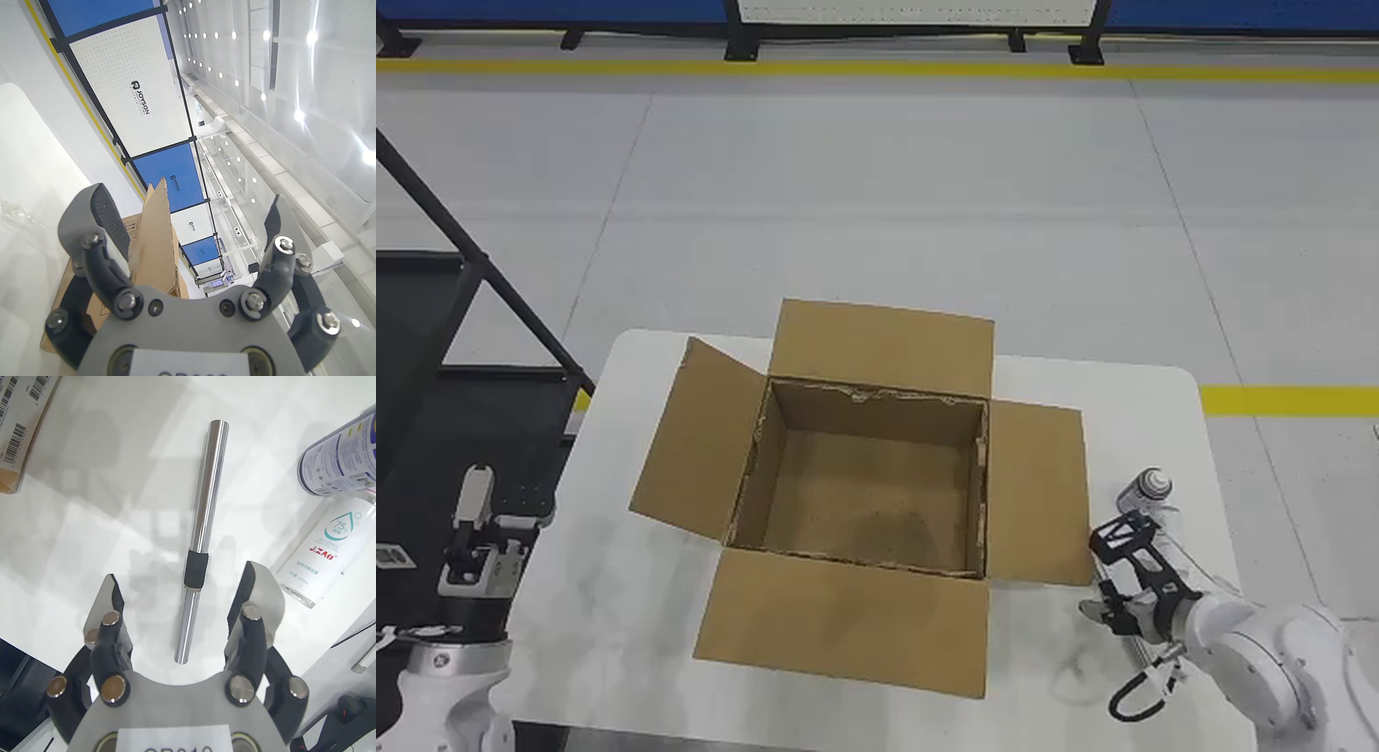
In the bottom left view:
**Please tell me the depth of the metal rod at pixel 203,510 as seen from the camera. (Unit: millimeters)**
149mm, roughly.

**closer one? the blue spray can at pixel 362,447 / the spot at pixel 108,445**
The blue spray can at pixel 362,447 is closer to the camera.

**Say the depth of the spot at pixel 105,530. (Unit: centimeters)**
The depth is 17cm.

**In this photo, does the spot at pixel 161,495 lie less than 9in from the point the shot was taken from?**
yes

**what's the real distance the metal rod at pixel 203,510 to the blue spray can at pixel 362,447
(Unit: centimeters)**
roughly 11cm

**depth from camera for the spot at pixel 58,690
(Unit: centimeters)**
About 6cm from the camera.

